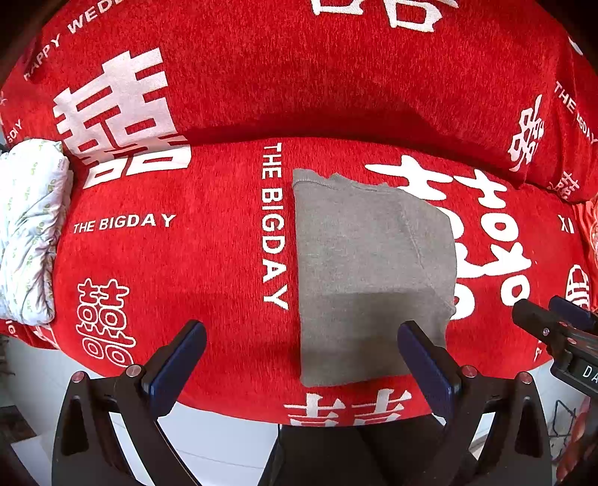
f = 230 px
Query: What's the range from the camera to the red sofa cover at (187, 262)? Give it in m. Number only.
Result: 0.36
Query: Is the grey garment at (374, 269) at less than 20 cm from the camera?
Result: no
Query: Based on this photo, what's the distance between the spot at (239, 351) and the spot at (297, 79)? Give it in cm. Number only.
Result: 43
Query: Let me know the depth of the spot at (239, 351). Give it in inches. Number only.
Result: 12
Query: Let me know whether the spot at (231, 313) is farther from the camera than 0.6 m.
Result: no
